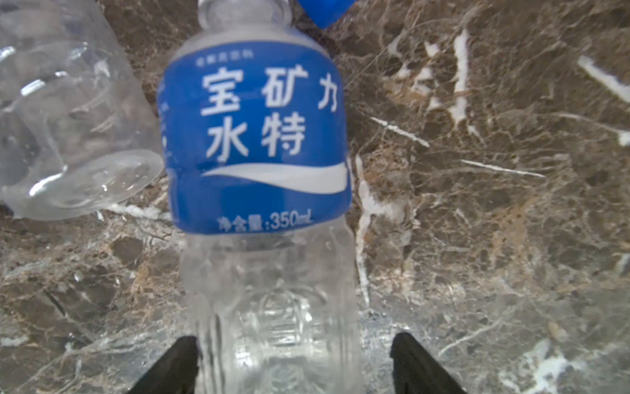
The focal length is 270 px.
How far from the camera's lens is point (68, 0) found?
0.09m

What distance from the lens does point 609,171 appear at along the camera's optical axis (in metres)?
0.14

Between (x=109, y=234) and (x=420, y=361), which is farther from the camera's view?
(x=109, y=234)

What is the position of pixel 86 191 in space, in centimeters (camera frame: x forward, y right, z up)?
(8.7, -7.9, 0.2)

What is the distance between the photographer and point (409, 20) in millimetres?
127

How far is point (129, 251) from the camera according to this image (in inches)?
5.16

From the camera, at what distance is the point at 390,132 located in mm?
131

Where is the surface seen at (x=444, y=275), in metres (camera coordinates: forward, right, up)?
(0.138, 0.064, -0.036)

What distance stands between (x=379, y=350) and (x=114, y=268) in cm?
14.2

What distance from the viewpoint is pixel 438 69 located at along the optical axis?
13.0cm

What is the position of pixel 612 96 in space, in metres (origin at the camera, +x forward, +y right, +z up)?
(0.134, 0.137, 0.044)

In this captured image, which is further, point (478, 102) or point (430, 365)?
point (478, 102)

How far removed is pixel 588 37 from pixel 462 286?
0.12 meters

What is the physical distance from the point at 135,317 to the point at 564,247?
21.8 cm

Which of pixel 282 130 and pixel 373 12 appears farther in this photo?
pixel 373 12

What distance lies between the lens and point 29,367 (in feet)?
0.44

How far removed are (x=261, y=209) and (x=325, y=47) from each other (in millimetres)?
92

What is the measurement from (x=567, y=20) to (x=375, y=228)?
12.4cm

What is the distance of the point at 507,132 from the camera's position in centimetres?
13.4

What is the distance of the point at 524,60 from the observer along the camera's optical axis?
0.430 feet

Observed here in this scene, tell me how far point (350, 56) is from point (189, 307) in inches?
5.57
